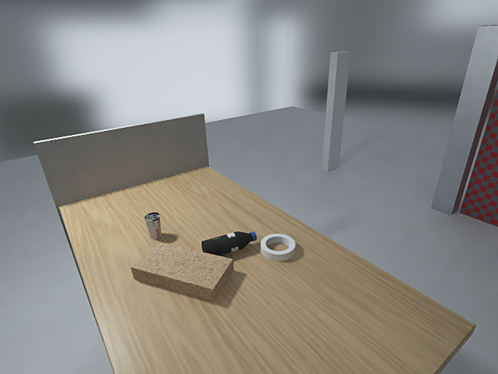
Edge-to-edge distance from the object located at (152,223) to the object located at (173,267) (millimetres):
77
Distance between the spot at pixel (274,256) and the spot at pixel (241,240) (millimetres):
110
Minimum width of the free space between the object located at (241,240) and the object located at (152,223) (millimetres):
177
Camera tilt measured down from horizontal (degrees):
26
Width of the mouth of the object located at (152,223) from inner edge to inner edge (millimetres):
48
